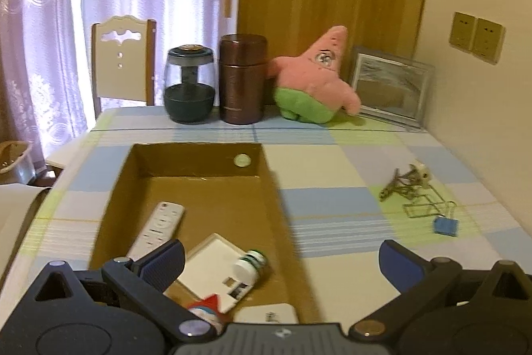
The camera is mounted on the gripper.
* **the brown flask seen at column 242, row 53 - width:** 0.102 meters.
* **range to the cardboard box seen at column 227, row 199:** 0.448 meters.
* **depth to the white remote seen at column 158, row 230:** 0.355 meters.
